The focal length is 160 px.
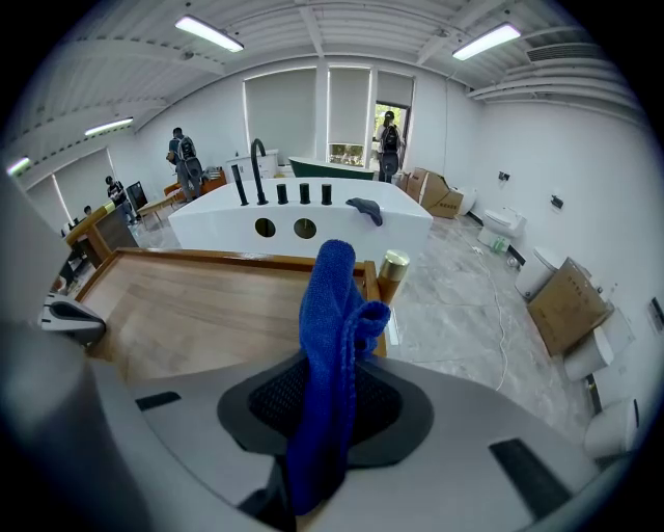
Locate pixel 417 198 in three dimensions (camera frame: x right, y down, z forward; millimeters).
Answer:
(1400, -1204, 2156)

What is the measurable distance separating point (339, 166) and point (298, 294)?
7.876 ft

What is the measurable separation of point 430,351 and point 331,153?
12.183 ft

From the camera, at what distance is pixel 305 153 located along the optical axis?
280.7 cm

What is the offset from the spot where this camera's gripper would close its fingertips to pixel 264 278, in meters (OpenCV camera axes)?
(-0.066, -0.049, 0.063)

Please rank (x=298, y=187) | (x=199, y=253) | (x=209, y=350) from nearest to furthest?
(x=209, y=350) < (x=199, y=253) < (x=298, y=187)

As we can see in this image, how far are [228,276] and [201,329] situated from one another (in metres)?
0.070

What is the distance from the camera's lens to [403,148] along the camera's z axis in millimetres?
2464

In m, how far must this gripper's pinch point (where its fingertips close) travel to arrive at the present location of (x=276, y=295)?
0.076

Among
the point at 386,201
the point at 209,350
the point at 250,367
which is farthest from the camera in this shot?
the point at 386,201

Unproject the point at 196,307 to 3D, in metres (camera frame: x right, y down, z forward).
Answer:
(-0.143, 0.034, 0.139)

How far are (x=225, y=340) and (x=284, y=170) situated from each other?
3793 millimetres

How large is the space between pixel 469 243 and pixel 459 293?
1169 millimetres

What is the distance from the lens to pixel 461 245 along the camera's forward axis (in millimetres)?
1547

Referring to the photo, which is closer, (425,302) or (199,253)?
(199,253)

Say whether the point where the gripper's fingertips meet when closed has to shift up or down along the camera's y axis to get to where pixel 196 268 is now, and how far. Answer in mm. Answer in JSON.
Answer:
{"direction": "up", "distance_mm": 62}

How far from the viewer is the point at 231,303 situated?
0.475 ft

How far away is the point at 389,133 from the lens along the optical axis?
1.982 metres

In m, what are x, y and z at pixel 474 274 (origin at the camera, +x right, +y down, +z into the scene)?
(1.361, -0.003, 1.161)

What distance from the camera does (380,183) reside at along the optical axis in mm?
1078

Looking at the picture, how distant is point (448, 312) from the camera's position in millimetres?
873

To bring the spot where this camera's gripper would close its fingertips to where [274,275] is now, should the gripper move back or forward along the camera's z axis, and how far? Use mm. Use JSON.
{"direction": "forward", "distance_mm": 67}

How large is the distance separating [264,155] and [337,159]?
3.002 metres

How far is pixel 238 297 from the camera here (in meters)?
0.151

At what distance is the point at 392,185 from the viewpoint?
106.1 cm

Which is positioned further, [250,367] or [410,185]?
[410,185]

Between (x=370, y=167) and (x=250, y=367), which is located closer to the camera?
(x=250, y=367)
